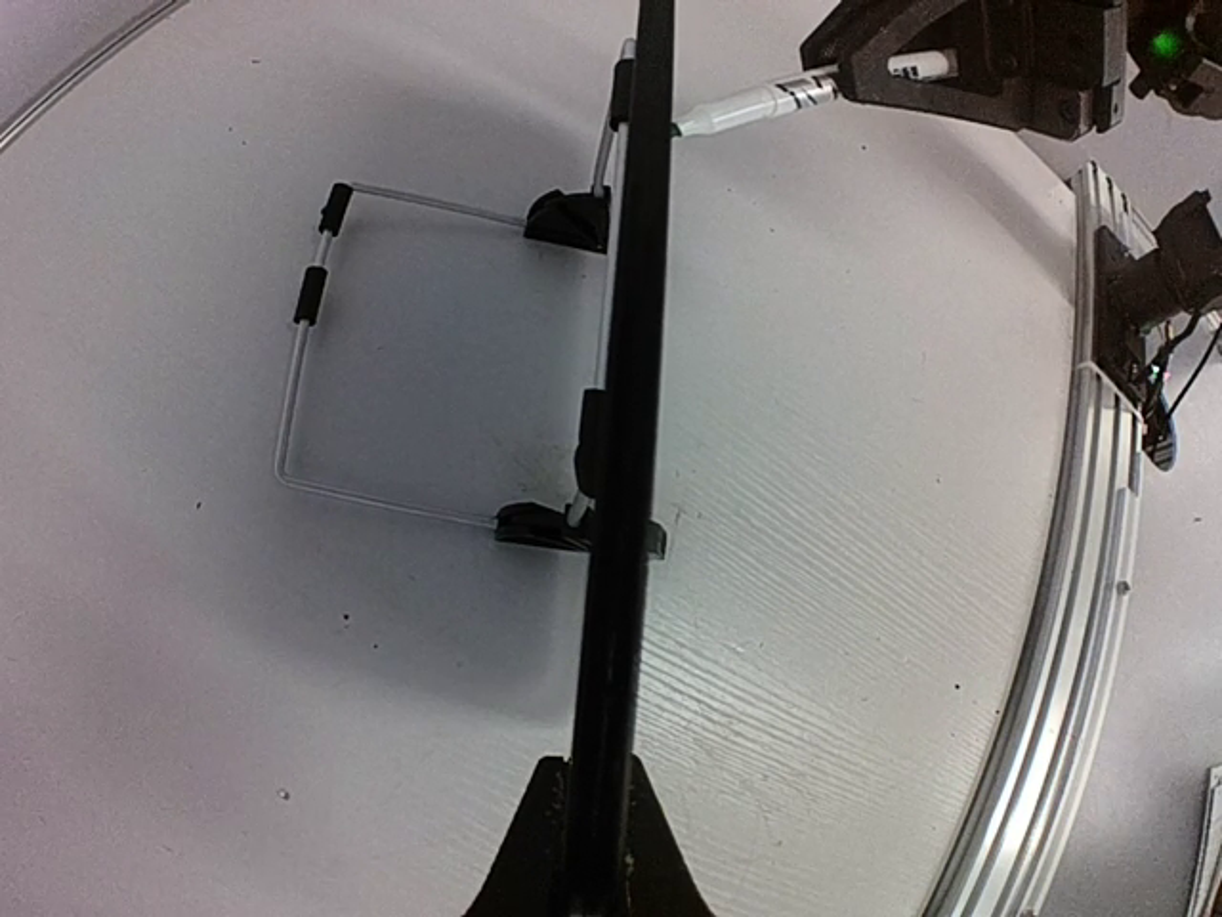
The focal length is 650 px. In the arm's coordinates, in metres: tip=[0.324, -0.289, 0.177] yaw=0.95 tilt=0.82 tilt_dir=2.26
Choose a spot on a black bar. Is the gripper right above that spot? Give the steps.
Black bar: pixel (604, 725)
Going straight down, the gripper lands at: (486, 709)
Error right in the picture ≈ -0.008 m (measured parallel to the ground, though from here the point appears right of the landing spot)
Error up in the picture ≈ 0.011 m (measured parallel to the ground, though from here the point appears below the landing spot)
Picture right, in the arm's axes = (cos(yaw), sin(yaw)) = (cos(0.95), sin(0.95)) = (0.582, 0.813)
Picture up, in the arm's axes = (-sin(yaw), cos(yaw)) = (-0.813, 0.582)
Move = error right · picture right + error up · picture up = -0.008 · (0.582, 0.813) + 0.011 · (-0.813, 0.582) = (-0.014, 0.000) m
Target = tip + move = (0.324, -0.289) + (-0.014, 0.000) = (0.310, -0.289) m
Distance to move = √((-0.014)² + 0.000²) = 0.014 m
Lined up (within 0.02 m)? 0.014 < 0.02, so yes
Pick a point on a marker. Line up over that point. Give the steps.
Marker: pixel (804, 90)
Going straight down, the gripper lands at: (486, 709)
Error right in the picture ≈ 0.054 m
Error up in the picture ≈ 0.155 m
Picture right, in the arm's axes = (cos(yaw), sin(yaw)) = (cos(0.95), sin(0.95)) = (0.582, 0.813)
Picture up, in the arm's axes = (-sin(yaw), cos(yaw)) = (-0.813, 0.582)
Move = error right · picture right + error up · picture up = 0.054 · (0.582, 0.813) + 0.155 · (-0.813, 0.582) = (-0.095, 0.134) m
Target = tip + move = (0.324, -0.289) + (-0.095, 0.134) = (0.229, -0.155) m
Distance to move = √((-0.095)² + 0.134²) = 0.164 m
Lined up before moving (within 0.02 m)? 0.164 ≥ 0.02, so no
